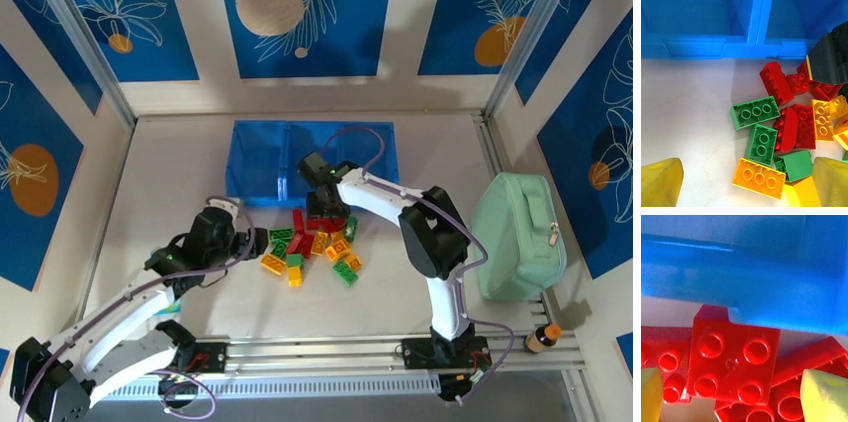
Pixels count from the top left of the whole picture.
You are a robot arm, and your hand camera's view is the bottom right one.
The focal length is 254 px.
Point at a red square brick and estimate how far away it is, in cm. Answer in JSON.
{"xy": [732, 358], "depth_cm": 9.5}
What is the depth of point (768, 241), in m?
0.117
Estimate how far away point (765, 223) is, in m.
0.115
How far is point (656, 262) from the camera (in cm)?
7.0
